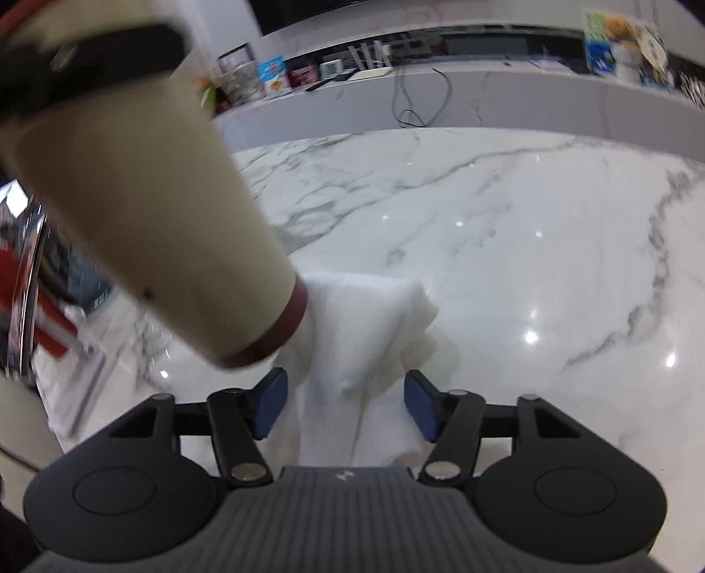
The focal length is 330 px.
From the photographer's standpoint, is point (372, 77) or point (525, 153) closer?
point (525, 153)

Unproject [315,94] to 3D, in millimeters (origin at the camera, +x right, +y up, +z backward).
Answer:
(-153, 960, -1349)

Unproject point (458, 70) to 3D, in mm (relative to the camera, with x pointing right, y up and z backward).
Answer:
(436, 895, -1027)

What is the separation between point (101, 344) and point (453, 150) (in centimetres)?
46.2

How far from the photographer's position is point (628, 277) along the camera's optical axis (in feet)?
0.554

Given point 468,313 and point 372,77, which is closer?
point 468,313

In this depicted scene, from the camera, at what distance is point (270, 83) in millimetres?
1483

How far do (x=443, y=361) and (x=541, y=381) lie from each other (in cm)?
5.8

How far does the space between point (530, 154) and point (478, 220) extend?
0.141m

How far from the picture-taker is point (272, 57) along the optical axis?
4.888ft

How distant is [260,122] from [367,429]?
6.044 ft

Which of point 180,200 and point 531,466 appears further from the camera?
point 180,200

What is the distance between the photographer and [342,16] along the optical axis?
1179 millimetres

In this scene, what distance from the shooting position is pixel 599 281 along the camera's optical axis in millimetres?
176

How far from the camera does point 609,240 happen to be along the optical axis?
0.193 metres

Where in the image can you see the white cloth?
(365,353)

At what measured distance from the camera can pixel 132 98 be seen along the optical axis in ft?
0.208

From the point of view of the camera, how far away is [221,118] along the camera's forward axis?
1709 mm
